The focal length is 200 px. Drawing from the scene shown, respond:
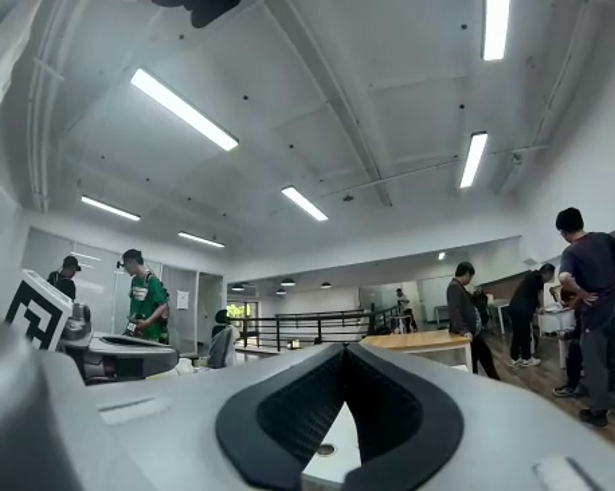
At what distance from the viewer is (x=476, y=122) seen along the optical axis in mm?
1779

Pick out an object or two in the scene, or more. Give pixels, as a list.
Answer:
- table [333,431]

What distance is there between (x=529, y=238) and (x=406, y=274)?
287.2 centimetres

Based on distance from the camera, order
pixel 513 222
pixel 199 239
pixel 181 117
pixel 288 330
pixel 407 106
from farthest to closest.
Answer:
1. pixel 288 330
2. pixel 199 239
3. pixel 513 222
4. pixel 407 106
5. pixel 181 117

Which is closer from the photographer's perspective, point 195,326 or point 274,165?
point 274,165

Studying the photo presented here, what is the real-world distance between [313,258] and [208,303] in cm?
302.6

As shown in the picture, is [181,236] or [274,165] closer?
[274,165]

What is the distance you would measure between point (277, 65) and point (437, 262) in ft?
16.090

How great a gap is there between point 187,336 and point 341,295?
151.86 inches

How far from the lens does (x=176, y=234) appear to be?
472.8cm

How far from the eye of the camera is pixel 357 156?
2712 millimetres

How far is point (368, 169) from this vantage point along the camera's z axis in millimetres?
2981

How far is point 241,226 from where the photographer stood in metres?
5.503

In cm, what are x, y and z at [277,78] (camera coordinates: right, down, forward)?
(-39.1, -174.3, 180.8)

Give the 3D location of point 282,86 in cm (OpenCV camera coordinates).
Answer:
(-33.7, -171.1, 189.8)

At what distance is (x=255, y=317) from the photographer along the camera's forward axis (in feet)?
16.412

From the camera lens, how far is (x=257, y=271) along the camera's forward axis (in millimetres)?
5350

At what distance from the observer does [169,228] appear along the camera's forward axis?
180.83 inches
